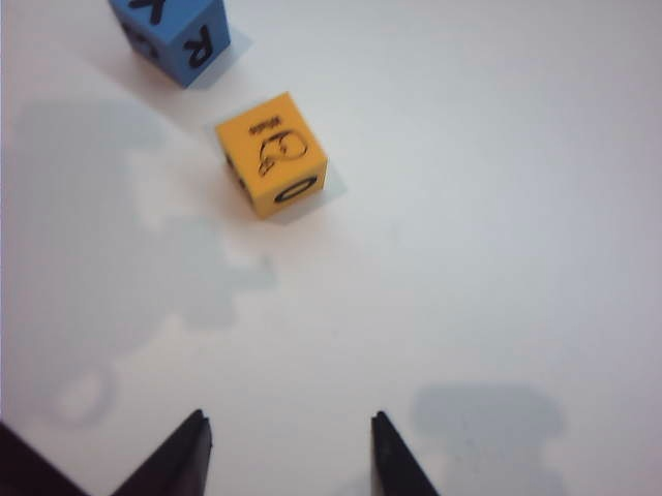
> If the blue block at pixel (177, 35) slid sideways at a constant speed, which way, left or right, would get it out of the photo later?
Right
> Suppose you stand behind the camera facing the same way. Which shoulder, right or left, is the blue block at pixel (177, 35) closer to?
Left
